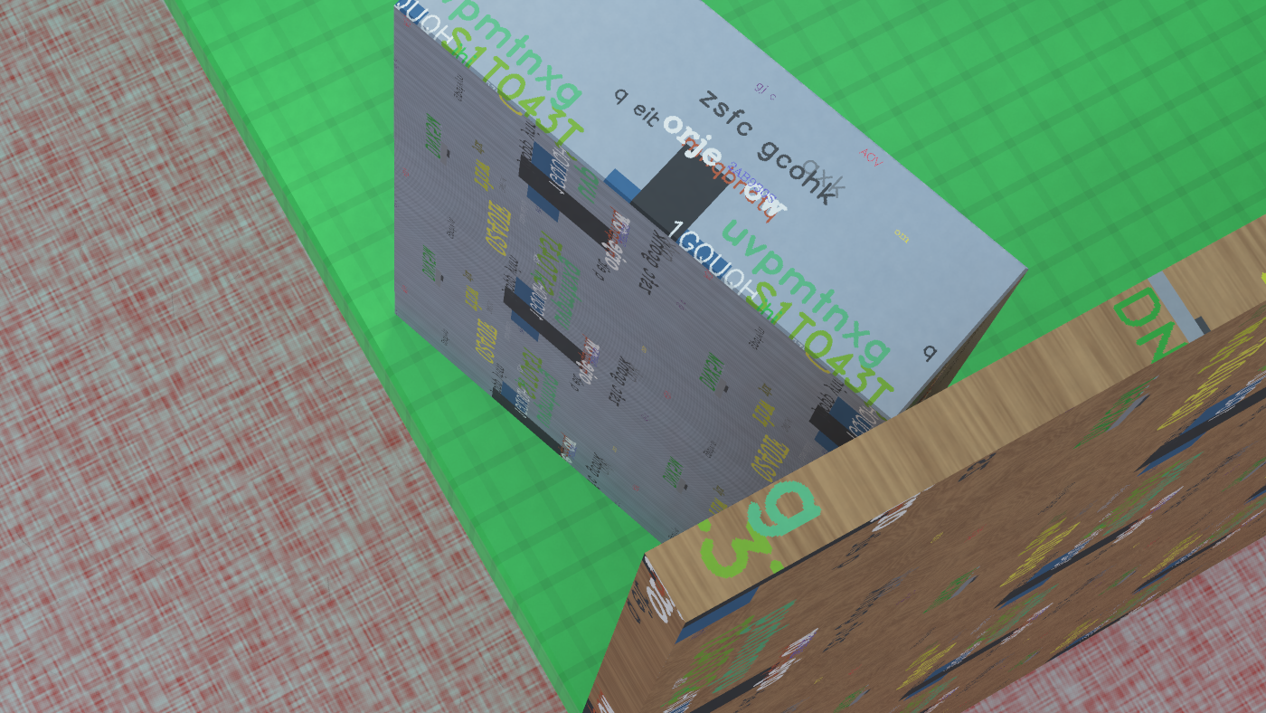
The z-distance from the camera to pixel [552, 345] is 832 millimeters.
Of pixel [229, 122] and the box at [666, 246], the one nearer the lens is the box at [666, 246].
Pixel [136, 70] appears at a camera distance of 1849 millimeters.
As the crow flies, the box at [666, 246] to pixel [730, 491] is 149 millimeters.
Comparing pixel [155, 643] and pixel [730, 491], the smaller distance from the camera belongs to pixel [730, 491].
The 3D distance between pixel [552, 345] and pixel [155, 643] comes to 956 millimeters.
